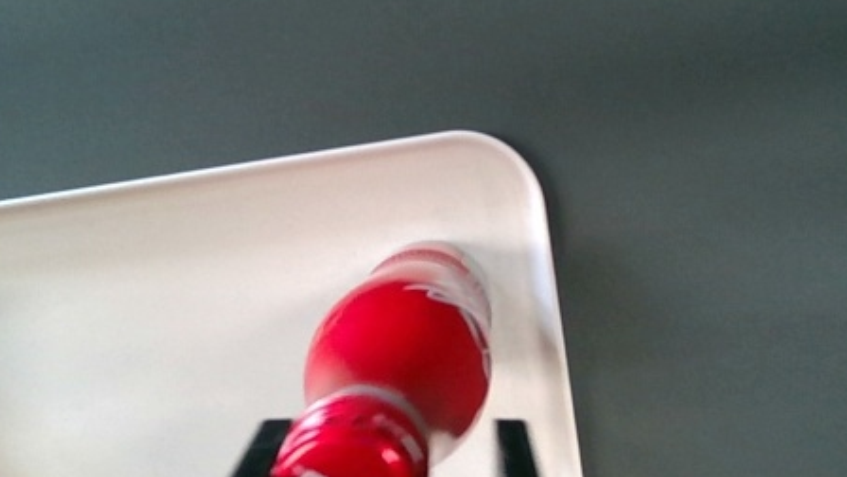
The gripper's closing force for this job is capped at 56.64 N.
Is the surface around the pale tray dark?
Yes, the surface around it is a dark grey.
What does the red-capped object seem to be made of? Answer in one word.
Plastic
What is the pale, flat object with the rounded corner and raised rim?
It looks like a tray.
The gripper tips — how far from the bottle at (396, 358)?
About 0.9 inches
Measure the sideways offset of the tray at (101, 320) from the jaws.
5.3 inches left
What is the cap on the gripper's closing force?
The closing force is capped at 56.64 N.
